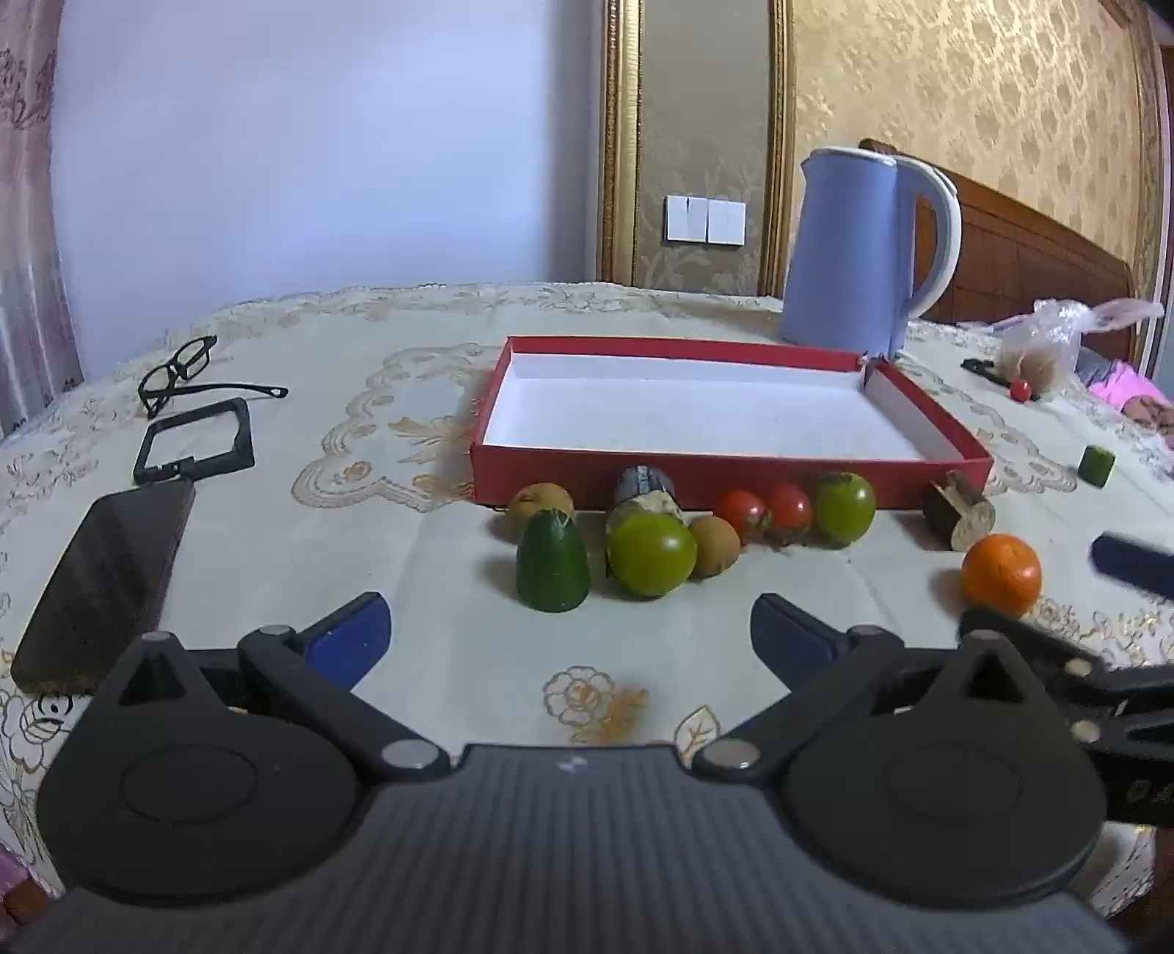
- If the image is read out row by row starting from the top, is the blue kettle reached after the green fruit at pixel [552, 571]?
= no
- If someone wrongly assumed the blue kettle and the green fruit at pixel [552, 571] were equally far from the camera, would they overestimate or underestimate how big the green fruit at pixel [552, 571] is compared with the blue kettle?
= overestimate
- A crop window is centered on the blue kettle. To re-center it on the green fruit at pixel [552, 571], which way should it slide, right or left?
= left
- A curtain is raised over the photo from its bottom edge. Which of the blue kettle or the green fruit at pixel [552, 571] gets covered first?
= the green fruit
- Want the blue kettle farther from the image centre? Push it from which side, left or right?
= left
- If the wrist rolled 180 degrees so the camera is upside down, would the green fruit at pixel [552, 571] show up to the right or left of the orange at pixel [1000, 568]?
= right
